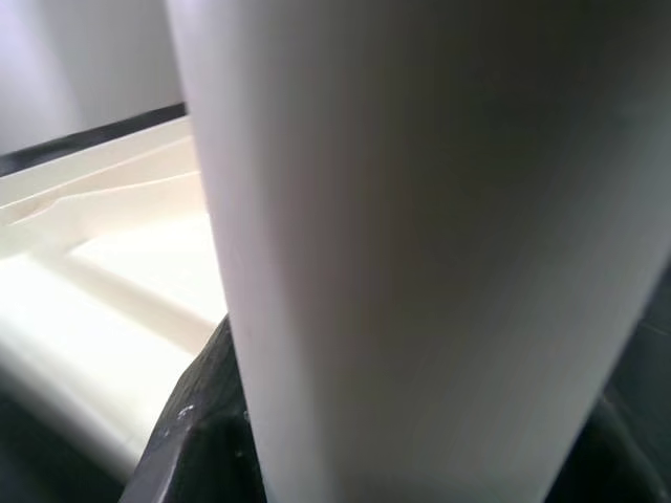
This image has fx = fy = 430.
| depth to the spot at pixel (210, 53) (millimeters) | 53 |
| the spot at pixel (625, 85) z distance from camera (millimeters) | 44 |
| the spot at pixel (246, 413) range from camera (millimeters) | 61 |
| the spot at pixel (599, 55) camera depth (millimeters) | 42 |
